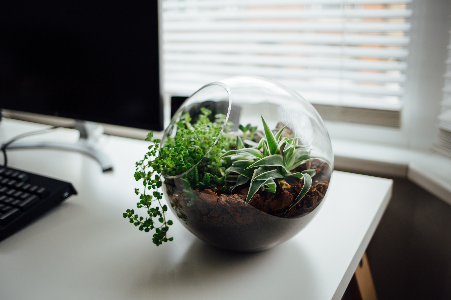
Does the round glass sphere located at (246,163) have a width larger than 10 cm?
Yes
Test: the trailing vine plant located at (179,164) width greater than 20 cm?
No
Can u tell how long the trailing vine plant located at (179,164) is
Best guess, 19.0 cm.
